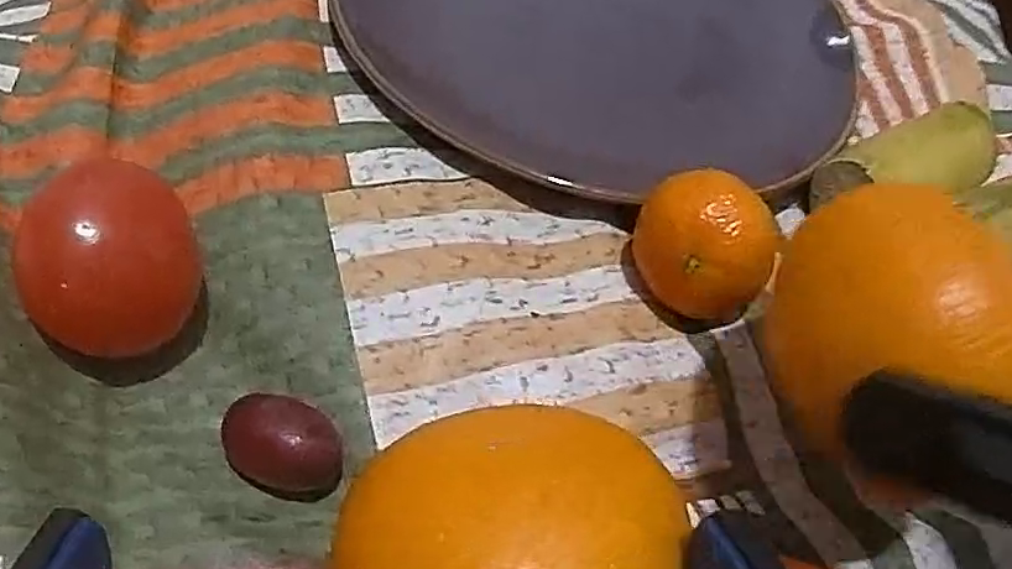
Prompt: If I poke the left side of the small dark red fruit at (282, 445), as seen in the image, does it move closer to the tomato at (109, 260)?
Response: No.

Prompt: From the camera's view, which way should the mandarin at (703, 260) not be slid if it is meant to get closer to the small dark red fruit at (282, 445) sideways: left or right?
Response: Right.

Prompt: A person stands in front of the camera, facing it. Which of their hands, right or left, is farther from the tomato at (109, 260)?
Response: Left.

